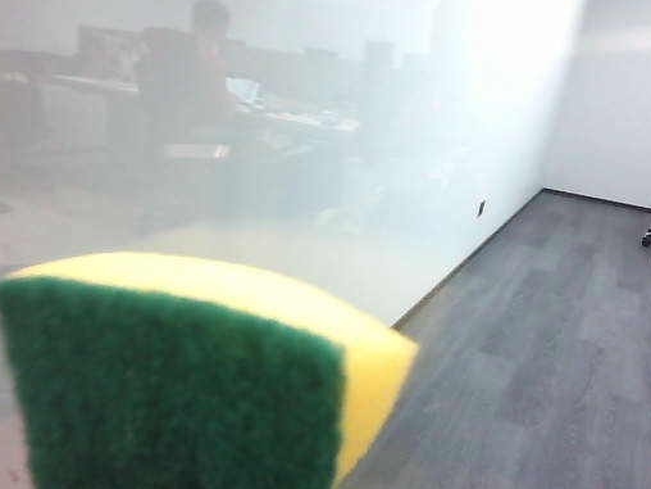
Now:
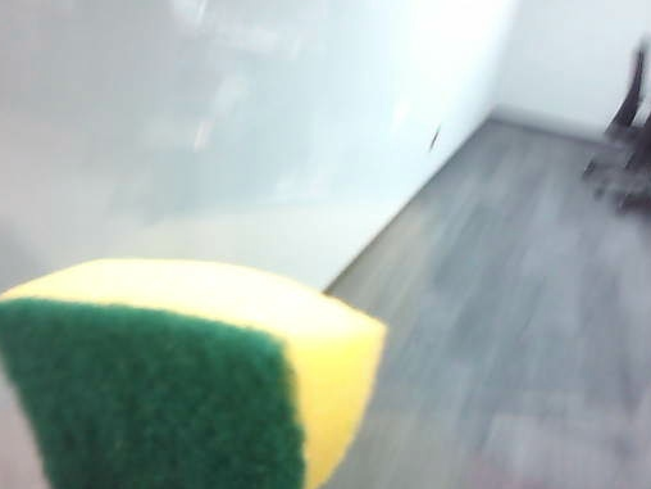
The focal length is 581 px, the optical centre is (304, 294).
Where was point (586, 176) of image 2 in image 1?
[645, 242]
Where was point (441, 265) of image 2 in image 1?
[492, 327]
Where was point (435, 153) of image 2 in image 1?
[483, 220]
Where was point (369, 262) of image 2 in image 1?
[416, 324]
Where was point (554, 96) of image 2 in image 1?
[606, 166]
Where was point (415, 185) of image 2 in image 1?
[464, 250]
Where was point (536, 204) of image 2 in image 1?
[592, 270]
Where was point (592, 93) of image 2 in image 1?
[646, 161]
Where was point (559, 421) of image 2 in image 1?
[626, 488]
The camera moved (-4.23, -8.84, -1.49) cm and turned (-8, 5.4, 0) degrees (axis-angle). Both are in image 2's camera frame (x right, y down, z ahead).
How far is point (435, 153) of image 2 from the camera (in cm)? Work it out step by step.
Same point in image 1: (483, 220)
Lens distortion: small
Corrected for the turn = (483, 220) rotated by (8, -5.4, 0) degrees = (429, 138)
Disparity in y = 138 - 153 = -15 px
Pixels from centre = 138 - 294 = -156 px
Depth = (focal length * move down - pixels from centre * move ahead) / disparity = (581 * (-8.84) - (-156) * (-1.49)) / (-15) = (-5136.04 - 232.44) / (-15) = -5368.48 / (-15) = 357.9 cm
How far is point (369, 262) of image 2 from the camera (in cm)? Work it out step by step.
Same point in image 1: (416, 324)
Lens distortion: small
Corrected for the turn = (416, 324) rotated by (8, -5.4, 0) degrees = (360, 243)
Disparity in y = 243 - 262 = -19 px
Pixels from centre = 243 - 294 = -51 px
Depth = (focal length * move down - pixels from centre * move ahead) / disparity = (581 * (-8.84) - (-51) * (-1.49)) / (-19) = (-5136.04 - 75.99) / (-19) = -5212.03 / (-19) = 274.3 cm
